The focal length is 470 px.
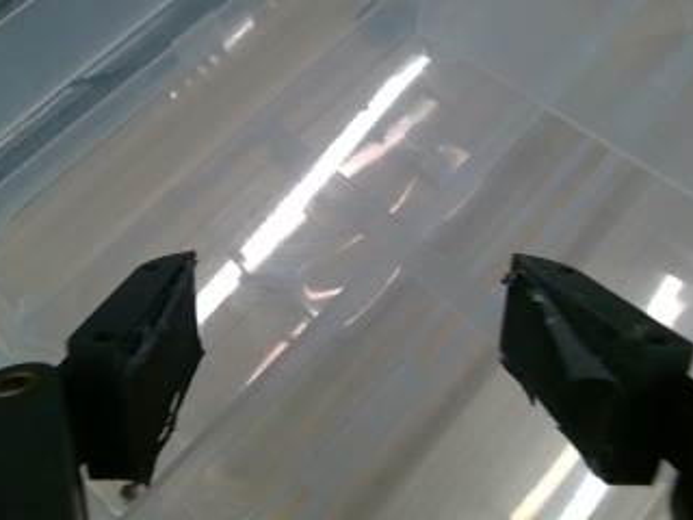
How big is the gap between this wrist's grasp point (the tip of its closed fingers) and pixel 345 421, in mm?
148

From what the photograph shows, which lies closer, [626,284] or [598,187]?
[626,284]

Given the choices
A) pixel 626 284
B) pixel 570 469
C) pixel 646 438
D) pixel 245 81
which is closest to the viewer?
pixel 646 438

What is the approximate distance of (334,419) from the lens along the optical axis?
24.1 centimetres

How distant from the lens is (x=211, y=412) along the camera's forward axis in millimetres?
242

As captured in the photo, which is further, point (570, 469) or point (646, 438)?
point (570, 469)

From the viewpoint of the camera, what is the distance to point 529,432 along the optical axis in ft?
0.78

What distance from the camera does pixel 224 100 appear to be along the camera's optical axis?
0.31 metres

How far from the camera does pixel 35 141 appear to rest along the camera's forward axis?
306mm

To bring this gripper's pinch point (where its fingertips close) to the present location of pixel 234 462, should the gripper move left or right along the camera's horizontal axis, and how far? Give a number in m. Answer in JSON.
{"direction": "left", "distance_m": 0.057}

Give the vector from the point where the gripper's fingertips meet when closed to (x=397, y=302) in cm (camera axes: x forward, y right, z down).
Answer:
(14.9, 2.7, 1.6)

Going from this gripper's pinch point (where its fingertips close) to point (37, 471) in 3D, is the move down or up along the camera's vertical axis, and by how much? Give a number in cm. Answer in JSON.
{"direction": "down", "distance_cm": 1.6}

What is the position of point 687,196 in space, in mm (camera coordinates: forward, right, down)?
(285, 195, -37)

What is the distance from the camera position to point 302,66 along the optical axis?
32.3 cm

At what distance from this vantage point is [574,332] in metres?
0.08

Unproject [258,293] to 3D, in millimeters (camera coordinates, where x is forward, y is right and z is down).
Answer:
(265, -50, 19)

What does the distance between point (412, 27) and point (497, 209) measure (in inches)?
5.87

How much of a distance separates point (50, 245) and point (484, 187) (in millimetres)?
268

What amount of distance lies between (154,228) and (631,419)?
0.874 feet

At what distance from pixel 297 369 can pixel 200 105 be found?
0.624 ft

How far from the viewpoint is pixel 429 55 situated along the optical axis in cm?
32.5

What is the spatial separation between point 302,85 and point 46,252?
19.7 cm

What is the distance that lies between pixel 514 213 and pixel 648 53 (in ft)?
0.50

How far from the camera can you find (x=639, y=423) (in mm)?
72

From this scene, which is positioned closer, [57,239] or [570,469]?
[570,469]

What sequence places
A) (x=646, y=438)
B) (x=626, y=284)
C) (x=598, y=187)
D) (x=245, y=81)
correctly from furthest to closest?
1. (x=245, y=81)
2. (x=598, y=187)
3. (x=626, y=284)
4. (x=646, y=438)

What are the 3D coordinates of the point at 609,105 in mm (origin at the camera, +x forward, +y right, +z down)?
(307, 165, -97)
